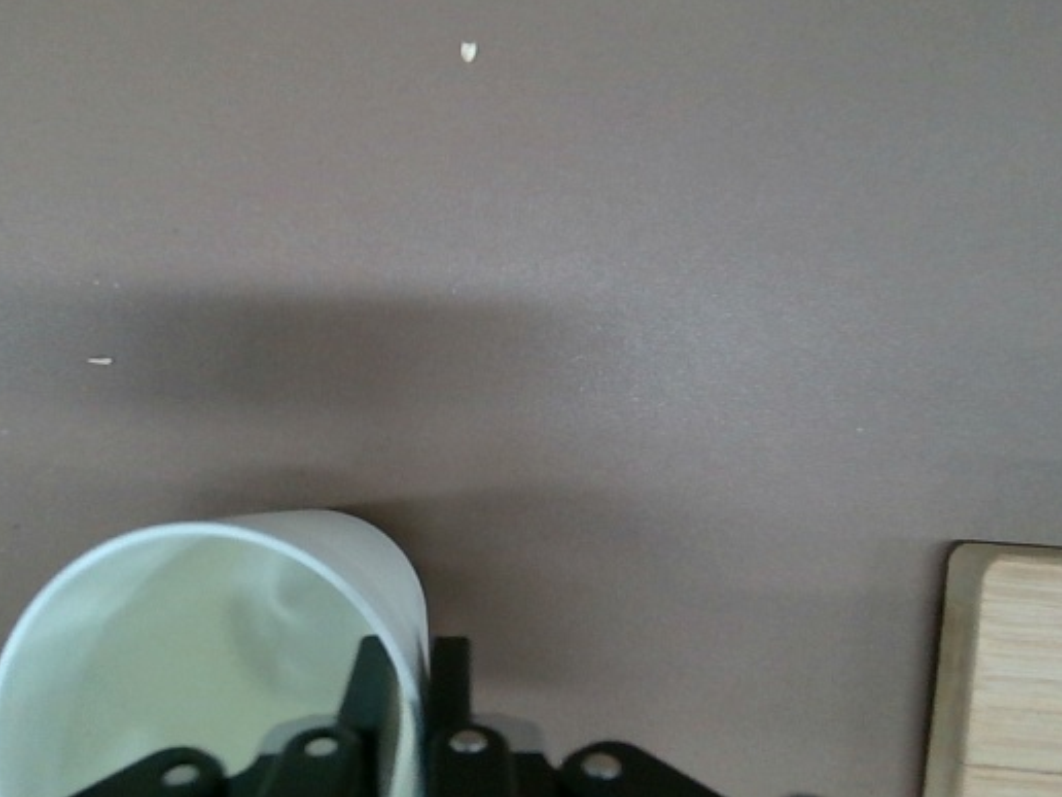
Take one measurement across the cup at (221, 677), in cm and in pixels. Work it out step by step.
Actual span ~ 7.2 cm
Endpoints: (4, 649), (421, 703)
Apparent span = sqrt((421 - 4)**2 + (703 - 649)**2) = 420 px
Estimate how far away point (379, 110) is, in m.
0.21
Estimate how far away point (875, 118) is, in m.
0.20
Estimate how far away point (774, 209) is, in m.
0.20
